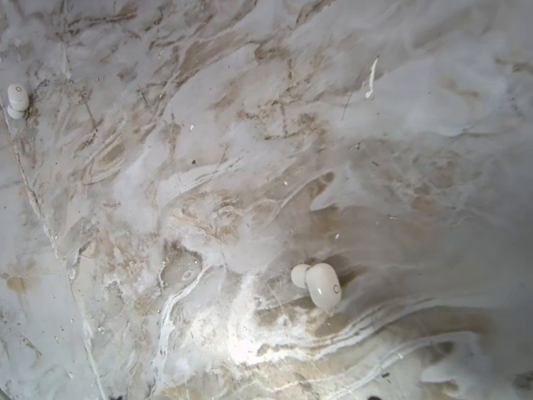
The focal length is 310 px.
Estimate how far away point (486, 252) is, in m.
0.134
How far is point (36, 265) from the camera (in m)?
0.273
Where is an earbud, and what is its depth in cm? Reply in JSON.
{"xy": [318, 276], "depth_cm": 15.3}
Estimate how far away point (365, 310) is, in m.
0.155
